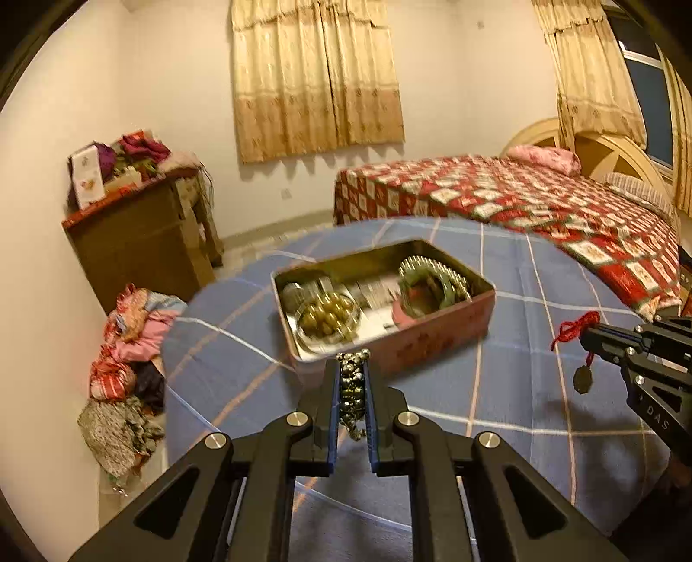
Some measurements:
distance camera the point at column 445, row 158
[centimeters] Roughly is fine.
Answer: About 163 cm
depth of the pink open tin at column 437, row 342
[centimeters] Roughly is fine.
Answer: About 22 cm
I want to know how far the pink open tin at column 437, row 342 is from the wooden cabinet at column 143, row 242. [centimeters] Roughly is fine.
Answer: About 119 cm
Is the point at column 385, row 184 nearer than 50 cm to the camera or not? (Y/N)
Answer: N
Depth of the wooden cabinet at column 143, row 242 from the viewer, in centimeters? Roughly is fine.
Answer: About 87 cm
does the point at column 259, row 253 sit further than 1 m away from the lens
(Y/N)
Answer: Y
